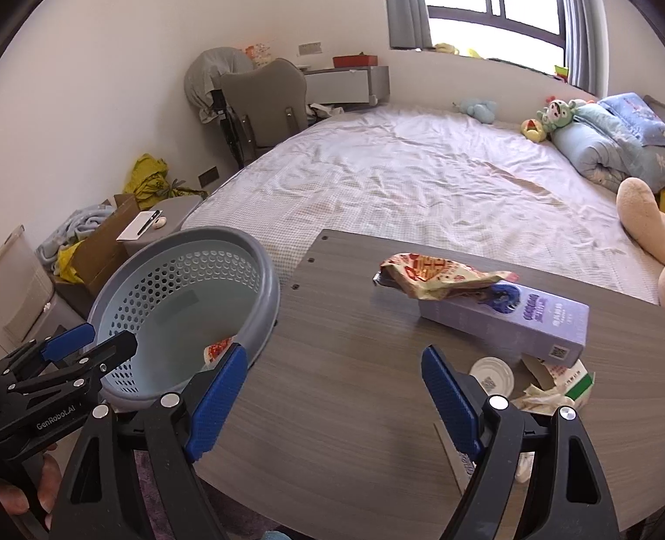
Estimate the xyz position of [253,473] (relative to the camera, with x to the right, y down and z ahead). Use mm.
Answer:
(-59, 150, 149)

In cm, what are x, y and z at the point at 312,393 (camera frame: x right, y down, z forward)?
(-1.6, 9.8, 19.6)

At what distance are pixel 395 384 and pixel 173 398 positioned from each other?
0.169 m

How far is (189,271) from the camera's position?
377 mm

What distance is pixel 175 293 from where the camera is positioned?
38.1 cm

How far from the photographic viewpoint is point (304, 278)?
28.9 cm

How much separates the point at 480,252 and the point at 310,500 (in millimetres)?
446

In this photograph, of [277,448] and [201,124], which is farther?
[201,124]

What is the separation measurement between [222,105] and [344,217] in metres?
1.228

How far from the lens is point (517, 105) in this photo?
1080 mm

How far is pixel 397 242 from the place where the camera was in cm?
31.4

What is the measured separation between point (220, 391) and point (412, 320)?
0.189 meters

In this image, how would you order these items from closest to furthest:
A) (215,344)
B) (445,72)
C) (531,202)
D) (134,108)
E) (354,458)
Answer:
(354,458) < (215,344) < (531,202) < (134,108) < (445,72)

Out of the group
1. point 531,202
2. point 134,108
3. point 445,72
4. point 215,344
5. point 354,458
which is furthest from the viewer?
point 445,72

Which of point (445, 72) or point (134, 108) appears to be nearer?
point (134, 108)

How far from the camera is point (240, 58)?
1.111m

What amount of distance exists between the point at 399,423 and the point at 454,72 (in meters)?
1.769

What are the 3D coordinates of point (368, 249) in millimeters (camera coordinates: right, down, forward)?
(41, -24, 311)

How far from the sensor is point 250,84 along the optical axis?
102.0cm

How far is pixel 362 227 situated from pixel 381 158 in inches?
14.40

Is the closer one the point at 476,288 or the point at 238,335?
the point at 476,288

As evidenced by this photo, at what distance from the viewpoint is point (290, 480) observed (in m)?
0.145

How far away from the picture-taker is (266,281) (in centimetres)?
26.0
